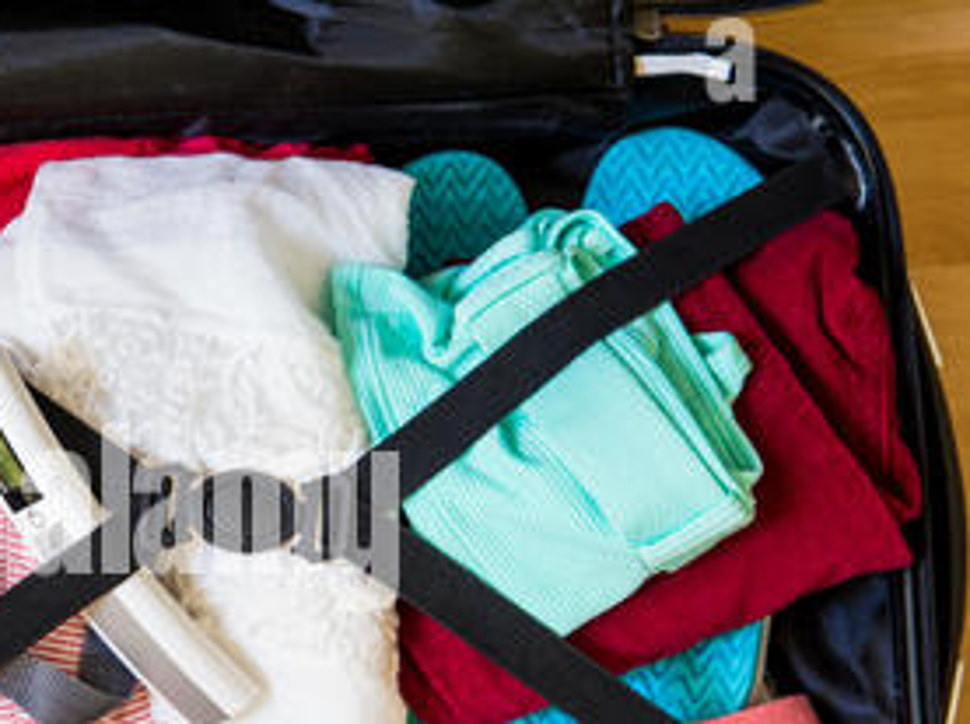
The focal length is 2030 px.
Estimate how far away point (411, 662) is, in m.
0.858
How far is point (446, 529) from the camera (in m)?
0.813
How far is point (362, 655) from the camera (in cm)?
81.5
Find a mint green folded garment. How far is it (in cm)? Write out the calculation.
Position in the image: (572, 438)
Edges: (337, 267), (705, 550)
Apparent size = sqrt((705 - 337)^2 + (550 - 267)^2) = 464 px
True size ≈ 18.5 cm
Distance = focal length * true size / apparent size = 2030 * 18.5 / 464 = 80.9 cm
